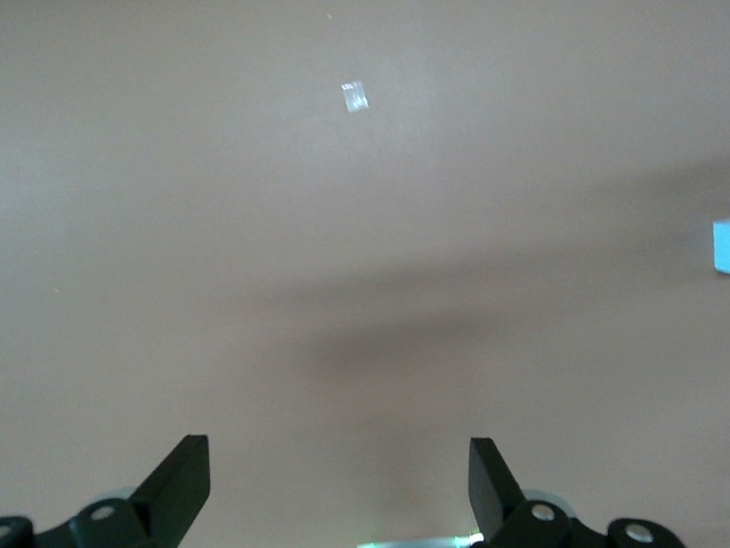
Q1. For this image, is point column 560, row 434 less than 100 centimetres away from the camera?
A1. Yes.

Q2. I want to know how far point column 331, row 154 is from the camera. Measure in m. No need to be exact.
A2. About 0.54 metres from the camera.

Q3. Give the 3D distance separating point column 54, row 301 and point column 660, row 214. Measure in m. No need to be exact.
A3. ~0.80 metres

